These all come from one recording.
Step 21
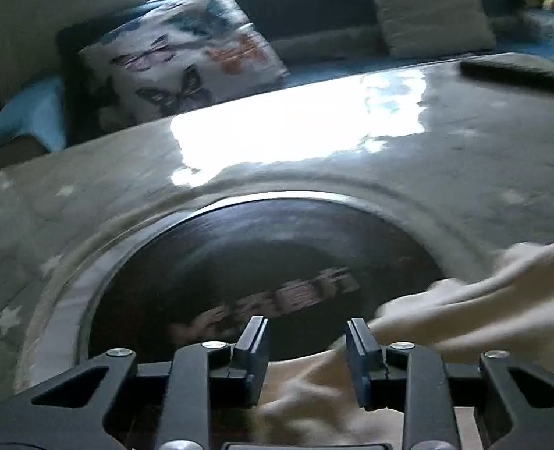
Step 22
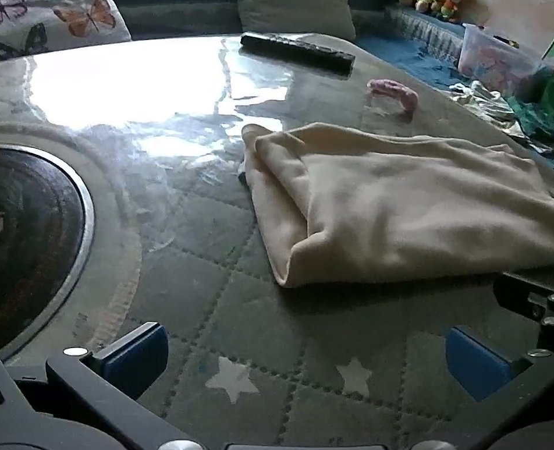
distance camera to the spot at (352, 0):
2023 millimeters
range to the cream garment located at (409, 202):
293 millimeters
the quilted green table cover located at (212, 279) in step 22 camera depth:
239 millimeters
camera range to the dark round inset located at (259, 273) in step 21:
277 millimeters
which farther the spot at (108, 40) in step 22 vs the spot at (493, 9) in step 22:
the spot at (493, 9) in step 22
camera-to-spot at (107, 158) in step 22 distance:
316 millimeters
